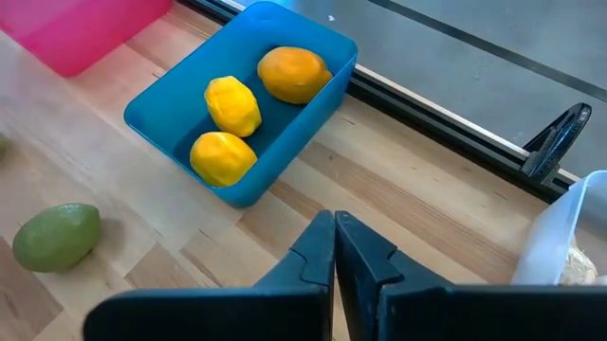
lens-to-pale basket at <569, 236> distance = 205 mm.
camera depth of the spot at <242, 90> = 287 mm.
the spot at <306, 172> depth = 296 mm.
